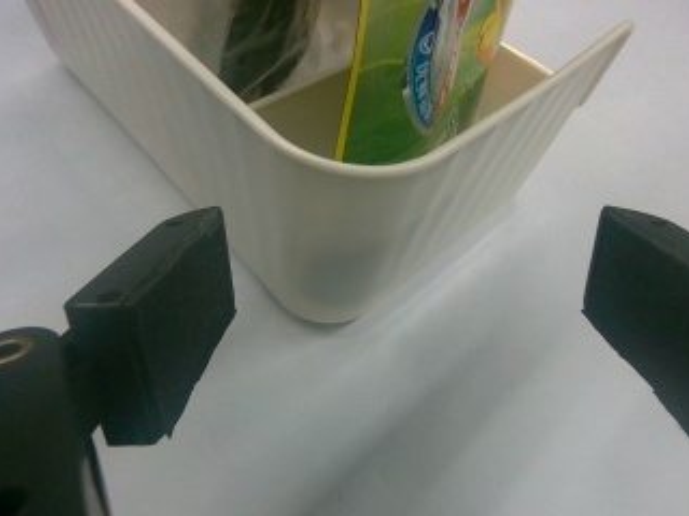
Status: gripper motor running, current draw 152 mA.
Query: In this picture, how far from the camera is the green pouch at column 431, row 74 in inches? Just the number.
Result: 4
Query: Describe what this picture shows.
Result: A cream-white plastic bin holding a green package with a blue label and a dark item in clear wrapping sits on a white surface, with dark gripper fingers on either side.
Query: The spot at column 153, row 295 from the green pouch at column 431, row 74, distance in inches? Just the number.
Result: 3
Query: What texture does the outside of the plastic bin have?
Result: The outside of the bin has a ribbed texture of thin parallel ridges.
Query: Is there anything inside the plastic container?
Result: Yes, there are items inside the container.
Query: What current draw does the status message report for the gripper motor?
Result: The reported current draw is 152 mA.
